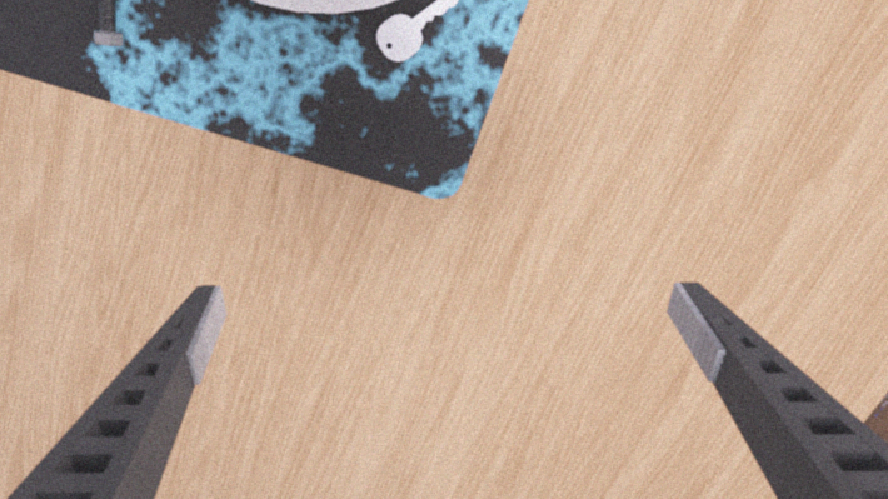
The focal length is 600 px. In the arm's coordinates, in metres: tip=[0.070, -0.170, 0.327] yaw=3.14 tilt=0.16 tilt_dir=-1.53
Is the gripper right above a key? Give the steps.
Key: pixel (410, 29)
Where the gripper would land: (418, 93)
Offset right in the picture ≈ -0.004 m
Offset up in the picture ≈ 0.040 m
Picture right, in the arm's axes = (cos(yaw), sin(yaw)) = (cos(3.14), sin(3.14)) = (-1.000, 0.002)
Picture up, in the arm's axes = (-sin(yaw), cos(yaw)) = (-0.002, -1.000)
Move = offset right × picture right + offset up × picture up = -0.004 × (-1.000, 0.002) + 0.040 × (-0.002, -1.000) = (0.004, -0.040) m
Goal = tip + move = (0.070, -0.170) + (0.004, -0.040) = (0.074, -0.210) m
Length of the move = √(0.004² + (-0.040)²) = 0.040 m
Lined up (within 0.02 m)? 0.040 ≥ 0.02, so no
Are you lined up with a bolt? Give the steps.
Bolt: pixel (108, 23)
Where the gripper would land: (418, 93)
Offset right in the picture ≈ -0.190 m
Offset up in the picture ≈ 0.047 m
Picture right, in the arm's axes = (cos(yaw), sin(yaw)) = (cos(3.14), sin(3.14)) = (-1.000, 0.002)
Picture up, in the arm's axes = (-sin(yaw), cos(yaw)) = (-0.002, -1.000)
Move = offset right × picture right + offset up × picture up = -0.190 × (-1.000, 0.002) + 0.047 × (-0.002, -1.000) = (0.190, -0.047) m
Goal = tip + move = (0.070, -0.170) + (0.190, -0.047) = (0.260, -0.217) m
Length of the move = √(0.190² + (-0.047)²) = 0.196 m
Lined up (within 0.02 m)? 0.196 ≥ 0.02, so no
